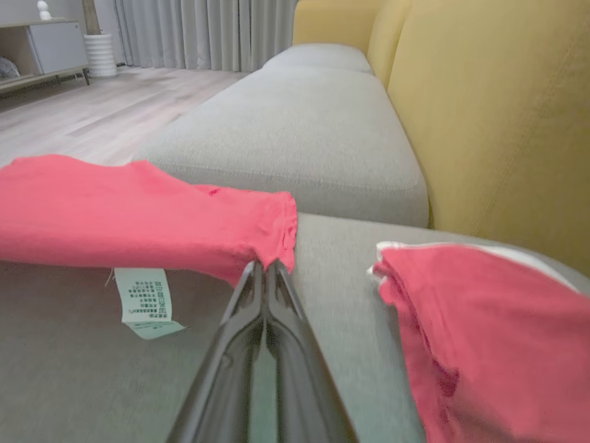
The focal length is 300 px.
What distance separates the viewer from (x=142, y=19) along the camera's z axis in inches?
124.14

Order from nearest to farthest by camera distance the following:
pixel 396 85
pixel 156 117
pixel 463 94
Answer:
1. pixel 463 94
2. pixel 396 85
3. pixel 156 117

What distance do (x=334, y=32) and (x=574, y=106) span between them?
239.6 cm

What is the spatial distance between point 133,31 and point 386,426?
4.147 metres

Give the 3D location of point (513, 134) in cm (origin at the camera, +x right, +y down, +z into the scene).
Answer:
(26.0, -10.3, 39.3)

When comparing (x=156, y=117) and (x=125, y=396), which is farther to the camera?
(x=156, y=117)

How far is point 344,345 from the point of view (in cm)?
19.1

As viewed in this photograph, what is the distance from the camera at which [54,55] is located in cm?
212.1

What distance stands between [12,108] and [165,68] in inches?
71.38

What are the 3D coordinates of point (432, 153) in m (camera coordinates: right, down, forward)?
(0.253, -0.124, 0.602)

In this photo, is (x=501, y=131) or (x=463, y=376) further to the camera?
(x=501, y=131)

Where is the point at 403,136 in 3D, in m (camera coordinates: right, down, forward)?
(0.226, -0.176, 0.681)

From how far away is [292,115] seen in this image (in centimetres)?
67.2

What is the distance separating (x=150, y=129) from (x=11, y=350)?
68.01 inches

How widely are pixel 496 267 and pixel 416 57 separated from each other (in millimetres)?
875

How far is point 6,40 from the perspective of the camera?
1.936 meters

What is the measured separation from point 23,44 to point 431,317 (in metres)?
2.941

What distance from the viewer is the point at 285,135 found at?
0.582 meters

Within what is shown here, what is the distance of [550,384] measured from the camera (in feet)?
0.491

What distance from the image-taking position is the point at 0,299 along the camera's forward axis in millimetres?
184

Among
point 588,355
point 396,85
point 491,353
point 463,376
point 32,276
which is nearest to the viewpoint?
point 463,376

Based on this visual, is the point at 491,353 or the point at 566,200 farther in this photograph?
the point at 566,200

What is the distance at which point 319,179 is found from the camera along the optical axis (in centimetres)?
49.8
